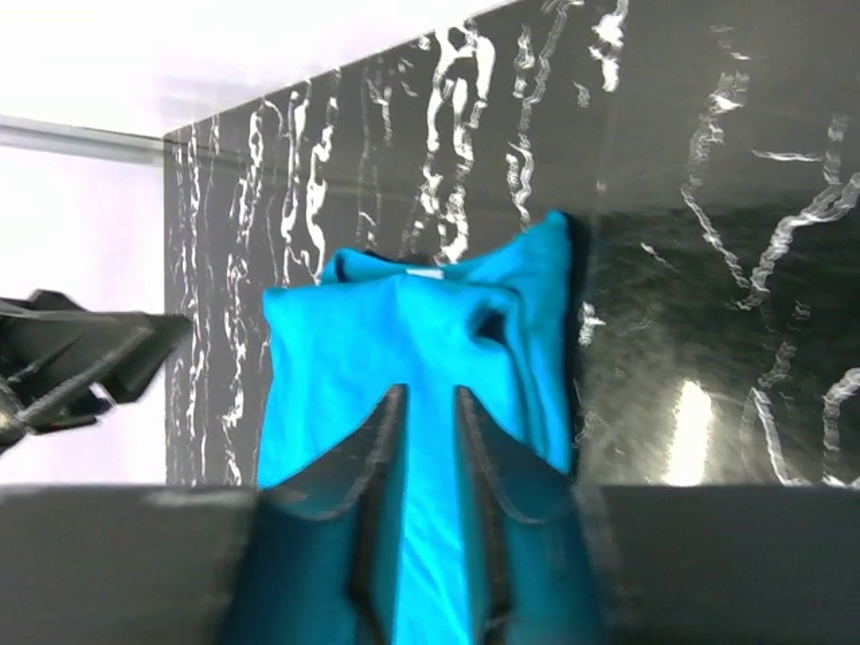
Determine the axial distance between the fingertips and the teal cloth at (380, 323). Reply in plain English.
Moving straight along its axis, the tool tip reaches the level of the teal cloth after 4 inches.
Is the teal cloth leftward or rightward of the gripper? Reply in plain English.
To line up with the teal cloth, the gripper must shift left.
